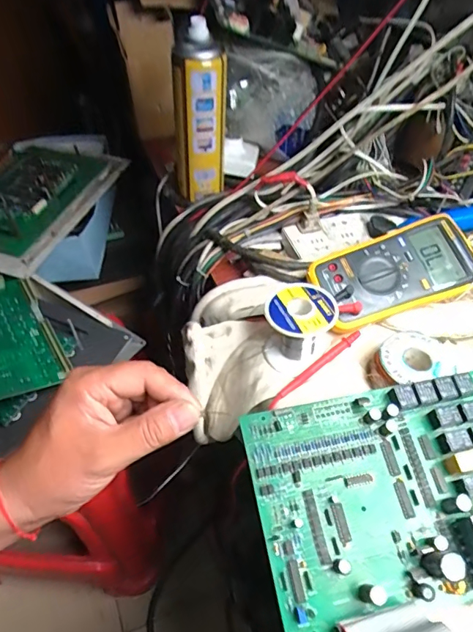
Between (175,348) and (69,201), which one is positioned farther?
(69,201)

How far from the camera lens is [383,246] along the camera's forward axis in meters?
0.483

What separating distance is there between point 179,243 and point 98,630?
0.737 metres

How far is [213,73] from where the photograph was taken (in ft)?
1.689

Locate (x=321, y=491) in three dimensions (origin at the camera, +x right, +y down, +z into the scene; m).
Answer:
(0.065, 0.134, 0.351)

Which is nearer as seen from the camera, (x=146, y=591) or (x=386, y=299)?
(x=386, y=299)

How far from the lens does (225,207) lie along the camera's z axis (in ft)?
1.921

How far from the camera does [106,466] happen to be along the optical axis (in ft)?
0.901

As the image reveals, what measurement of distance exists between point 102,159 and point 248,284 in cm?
45.1

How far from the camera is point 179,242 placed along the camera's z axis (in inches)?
24.25

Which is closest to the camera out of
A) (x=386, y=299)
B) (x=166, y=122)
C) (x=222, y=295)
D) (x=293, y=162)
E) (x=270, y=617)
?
(x=386, y=299)

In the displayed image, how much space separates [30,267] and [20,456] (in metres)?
0.463

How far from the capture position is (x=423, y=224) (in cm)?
49.4

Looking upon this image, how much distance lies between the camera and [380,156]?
66.8 centimetres

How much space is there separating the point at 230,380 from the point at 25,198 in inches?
18.57

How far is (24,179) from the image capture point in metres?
0.749

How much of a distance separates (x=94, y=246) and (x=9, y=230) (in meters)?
0.124

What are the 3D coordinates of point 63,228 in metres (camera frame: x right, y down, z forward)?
(-0.269, -0.136, 0.715)

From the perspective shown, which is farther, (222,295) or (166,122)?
(166,122)

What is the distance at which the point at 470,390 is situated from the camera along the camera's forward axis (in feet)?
1.240

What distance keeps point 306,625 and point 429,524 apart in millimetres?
115

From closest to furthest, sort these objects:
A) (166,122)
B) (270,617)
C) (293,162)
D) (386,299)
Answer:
1. (386,299)
2. (293,162)
3. (166,122)
4. (270,617)

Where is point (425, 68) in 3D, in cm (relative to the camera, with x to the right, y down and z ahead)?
(24.3, -31.7, 59.0)
